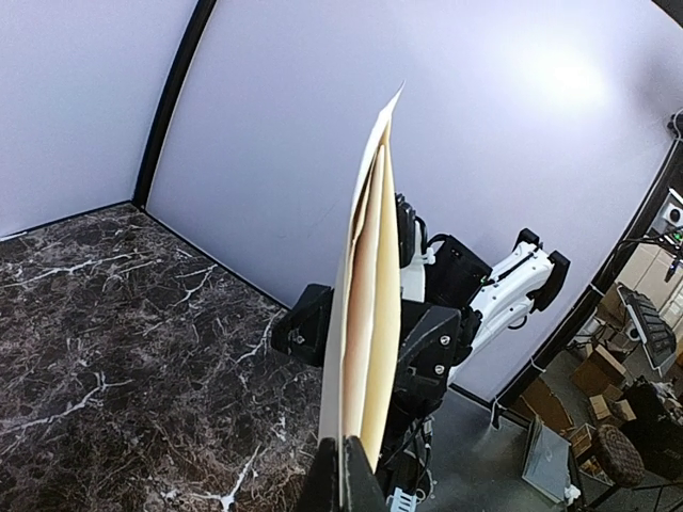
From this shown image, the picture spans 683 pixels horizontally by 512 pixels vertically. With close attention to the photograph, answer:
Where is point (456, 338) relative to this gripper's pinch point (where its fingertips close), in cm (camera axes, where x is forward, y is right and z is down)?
(15.3, 8.5, 0.4)

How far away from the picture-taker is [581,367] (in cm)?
290.1

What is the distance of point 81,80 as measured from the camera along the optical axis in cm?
52.0

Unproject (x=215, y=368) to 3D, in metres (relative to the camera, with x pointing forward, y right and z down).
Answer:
(0.527, -0.181, 0.171)

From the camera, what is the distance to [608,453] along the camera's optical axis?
38.20 inches

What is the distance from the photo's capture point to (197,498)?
0.340 metres

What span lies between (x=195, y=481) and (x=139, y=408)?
0.123 m

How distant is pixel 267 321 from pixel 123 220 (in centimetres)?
40.4

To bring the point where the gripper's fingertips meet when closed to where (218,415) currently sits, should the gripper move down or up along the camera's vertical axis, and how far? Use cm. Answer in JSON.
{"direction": "down", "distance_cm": 16.4}

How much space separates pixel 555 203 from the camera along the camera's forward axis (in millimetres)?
584

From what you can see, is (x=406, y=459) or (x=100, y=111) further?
(x=100, y=111)

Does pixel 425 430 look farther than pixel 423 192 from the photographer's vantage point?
No

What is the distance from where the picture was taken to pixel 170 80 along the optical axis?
735 mm

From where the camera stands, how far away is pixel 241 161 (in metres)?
0.763

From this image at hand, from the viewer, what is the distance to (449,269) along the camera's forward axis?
0.336 metres

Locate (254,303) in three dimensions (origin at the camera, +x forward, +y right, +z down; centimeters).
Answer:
(71.0, -15.4, 9.1)

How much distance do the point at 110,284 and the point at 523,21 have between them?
872 mm

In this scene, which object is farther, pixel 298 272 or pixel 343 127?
pixel 298 272

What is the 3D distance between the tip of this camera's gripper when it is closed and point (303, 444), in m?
0.444

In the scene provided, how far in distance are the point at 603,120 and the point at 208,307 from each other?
2.648ft

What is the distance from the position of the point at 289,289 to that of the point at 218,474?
478 millimetres

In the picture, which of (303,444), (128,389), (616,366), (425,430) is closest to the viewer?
(128,389)

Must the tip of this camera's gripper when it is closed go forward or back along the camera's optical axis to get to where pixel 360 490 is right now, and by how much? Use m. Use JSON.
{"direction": "back", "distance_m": 0.027}

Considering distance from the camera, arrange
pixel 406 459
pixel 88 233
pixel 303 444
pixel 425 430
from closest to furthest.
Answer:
1. pixel 303 444
2. pixel 406 459
3. pixel 425 430
4. pixel 88 233

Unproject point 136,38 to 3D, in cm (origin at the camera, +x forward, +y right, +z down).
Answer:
(57.8, -40.0, -44.4)

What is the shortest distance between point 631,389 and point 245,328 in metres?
3.710

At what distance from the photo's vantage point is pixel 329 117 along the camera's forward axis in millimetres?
676
